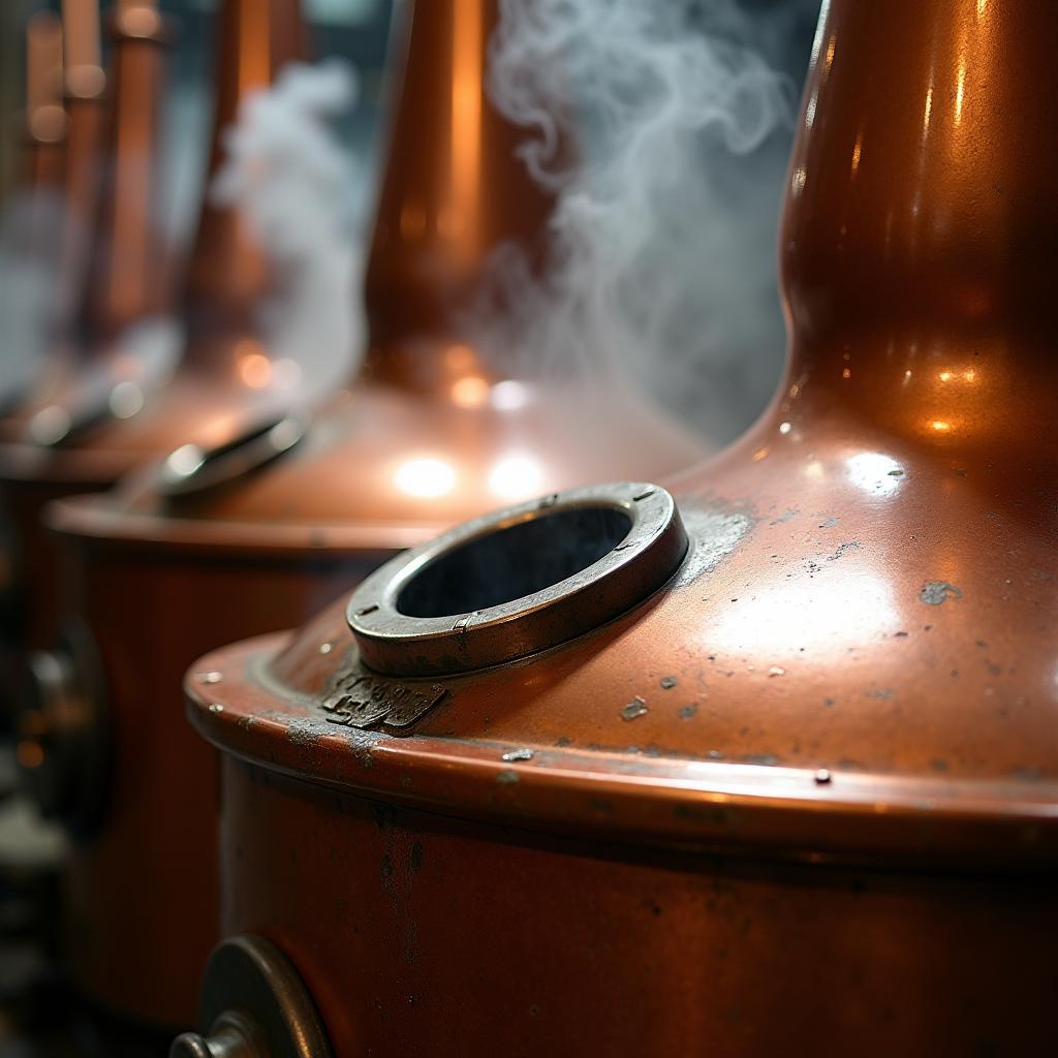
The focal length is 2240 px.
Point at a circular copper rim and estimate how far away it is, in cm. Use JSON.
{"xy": [524, 613], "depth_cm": 285.0}
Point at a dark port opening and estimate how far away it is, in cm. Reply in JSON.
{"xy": [514, 562], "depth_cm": 343.5}
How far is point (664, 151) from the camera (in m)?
4.990
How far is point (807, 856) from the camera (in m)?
2.494
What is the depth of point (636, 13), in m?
4.832
